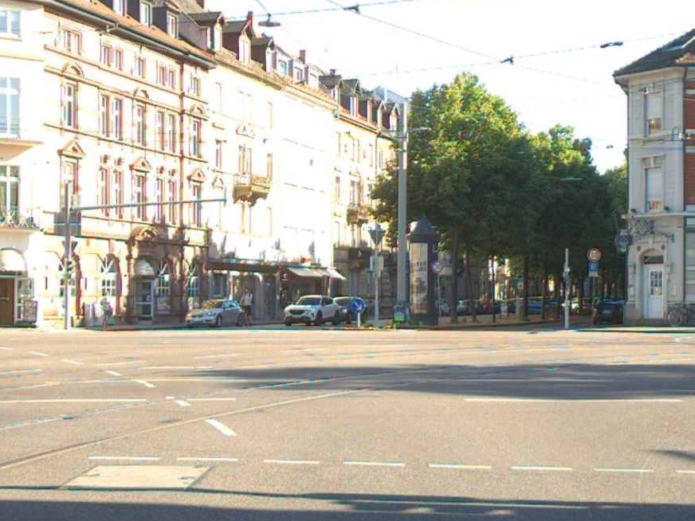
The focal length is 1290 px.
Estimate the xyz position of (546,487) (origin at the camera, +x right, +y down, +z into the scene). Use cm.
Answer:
(148, 162, 950)

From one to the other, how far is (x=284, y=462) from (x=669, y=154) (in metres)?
49.8

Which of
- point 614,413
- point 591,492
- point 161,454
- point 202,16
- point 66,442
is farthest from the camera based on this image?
point 202,16

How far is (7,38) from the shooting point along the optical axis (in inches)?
2319

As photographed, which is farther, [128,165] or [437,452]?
[128,165]

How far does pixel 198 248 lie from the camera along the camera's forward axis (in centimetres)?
7530

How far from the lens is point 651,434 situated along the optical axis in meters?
13.0

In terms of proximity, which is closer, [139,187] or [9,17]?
[9,17]

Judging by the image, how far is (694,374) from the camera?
69.6 feet

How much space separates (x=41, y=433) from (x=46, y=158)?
162ft

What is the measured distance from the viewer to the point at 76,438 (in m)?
12.2

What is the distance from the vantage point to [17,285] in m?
59.5

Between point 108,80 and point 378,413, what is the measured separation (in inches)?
2130

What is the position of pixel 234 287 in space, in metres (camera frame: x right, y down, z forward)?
(-6.97, 1.57, 80.20)

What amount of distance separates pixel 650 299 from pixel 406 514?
52.2 metres

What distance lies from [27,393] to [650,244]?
44702 millimetres

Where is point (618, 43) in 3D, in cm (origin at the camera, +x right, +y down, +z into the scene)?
(476, -364, 2247)

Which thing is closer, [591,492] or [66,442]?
[591,492]

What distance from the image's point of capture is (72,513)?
26.8 ft

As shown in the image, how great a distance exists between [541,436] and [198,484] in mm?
4535

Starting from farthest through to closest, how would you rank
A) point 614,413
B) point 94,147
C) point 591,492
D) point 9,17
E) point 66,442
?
point 94,147 > point 9,17 > point 614,413 > point 66,442 > point 591,492

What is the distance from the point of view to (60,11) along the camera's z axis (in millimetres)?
61295

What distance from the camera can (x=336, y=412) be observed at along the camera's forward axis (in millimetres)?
14811
